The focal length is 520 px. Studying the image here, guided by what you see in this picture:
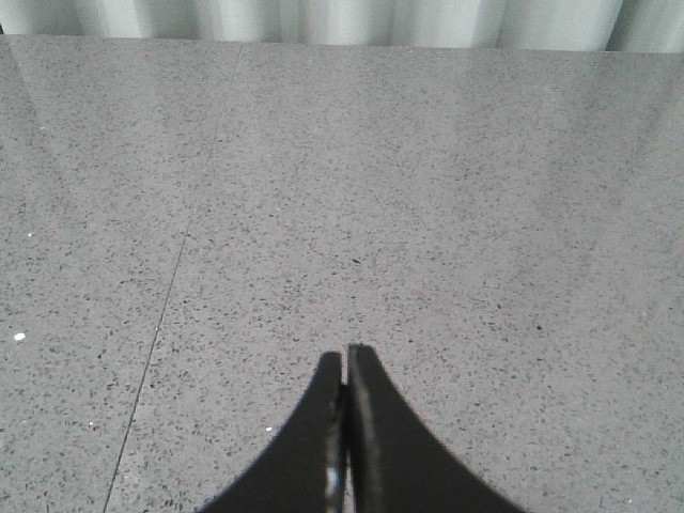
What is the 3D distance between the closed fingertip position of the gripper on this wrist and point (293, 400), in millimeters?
184

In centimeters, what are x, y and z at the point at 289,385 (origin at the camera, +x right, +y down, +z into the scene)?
(-2.8, 8.0, 29.7)

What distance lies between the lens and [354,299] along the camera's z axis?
0.345 m

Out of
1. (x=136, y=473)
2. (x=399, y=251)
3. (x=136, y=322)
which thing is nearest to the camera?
(x=136, y=473)

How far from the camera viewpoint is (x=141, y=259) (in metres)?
0.364

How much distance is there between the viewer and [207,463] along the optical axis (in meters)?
0.264

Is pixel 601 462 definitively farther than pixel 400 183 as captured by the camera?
No

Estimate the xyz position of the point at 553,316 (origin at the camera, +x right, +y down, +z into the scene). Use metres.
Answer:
(0.138, 0.047, 0.340)

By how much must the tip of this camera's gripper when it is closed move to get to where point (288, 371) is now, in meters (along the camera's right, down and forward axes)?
(-0.032, 0.041, 0.187)

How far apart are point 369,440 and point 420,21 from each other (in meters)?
0.633

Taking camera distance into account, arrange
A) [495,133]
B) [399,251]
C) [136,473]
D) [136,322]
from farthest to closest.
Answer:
[495,133] > [399,251] > [136,322] > [136,473]

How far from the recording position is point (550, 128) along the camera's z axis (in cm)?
51.0

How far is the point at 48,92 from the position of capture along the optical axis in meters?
0.527

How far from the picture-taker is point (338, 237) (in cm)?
38.8

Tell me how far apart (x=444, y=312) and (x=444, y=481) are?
0.278 meters

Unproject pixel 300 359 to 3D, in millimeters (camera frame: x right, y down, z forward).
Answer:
(-22, 68, 310)

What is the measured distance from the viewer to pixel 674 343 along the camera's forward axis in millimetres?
329

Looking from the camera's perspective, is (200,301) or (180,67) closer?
(200,301)

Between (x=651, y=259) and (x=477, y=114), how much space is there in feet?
0.715

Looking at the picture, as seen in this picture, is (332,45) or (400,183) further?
(332,45)

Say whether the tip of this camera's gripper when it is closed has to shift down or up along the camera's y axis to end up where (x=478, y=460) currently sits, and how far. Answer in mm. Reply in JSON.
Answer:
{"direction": "down", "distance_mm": 78}

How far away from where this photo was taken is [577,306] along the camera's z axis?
34.8 cm

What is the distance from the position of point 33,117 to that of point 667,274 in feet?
1.790

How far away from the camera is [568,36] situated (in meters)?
0.646

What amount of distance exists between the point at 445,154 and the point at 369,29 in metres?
0.247

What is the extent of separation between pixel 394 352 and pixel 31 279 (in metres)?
0.241

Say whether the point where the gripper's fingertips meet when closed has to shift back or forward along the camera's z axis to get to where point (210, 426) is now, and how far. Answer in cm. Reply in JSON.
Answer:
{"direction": "forward", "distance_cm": 16.2}
